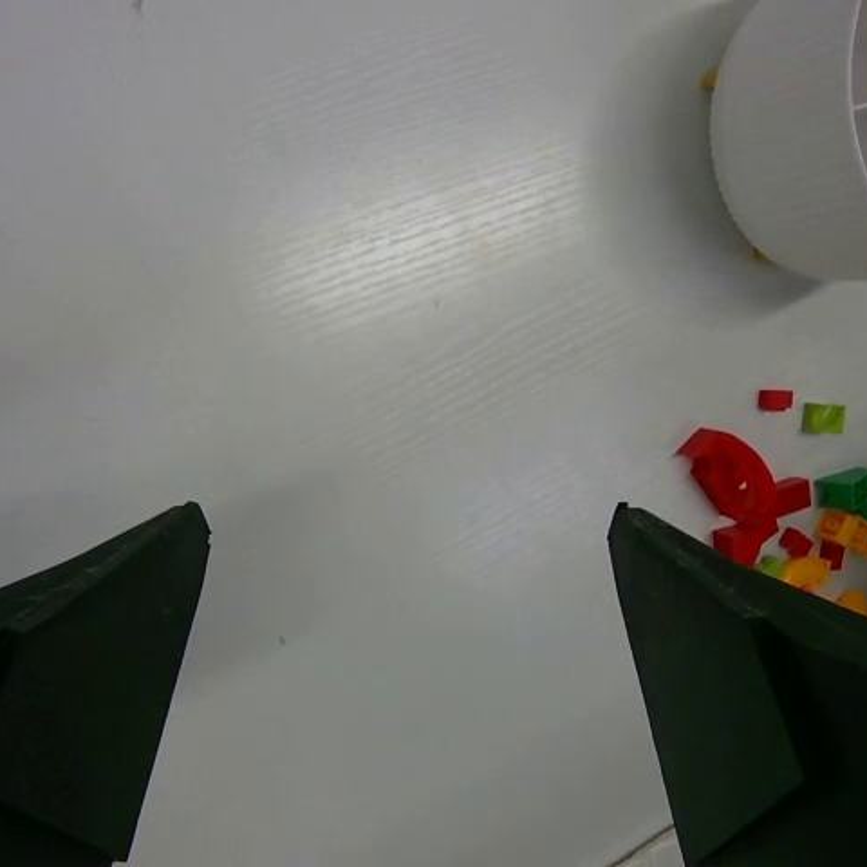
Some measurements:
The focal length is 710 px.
Cutting the print down the middle and keeping only the left piece, would you still have most of the red lego brick at column 793, row 540? Answer: no
Panning which way, right or left, would carry the small green brick at column 849, row 488 out of view before it ever reaches the centre? Answer: left
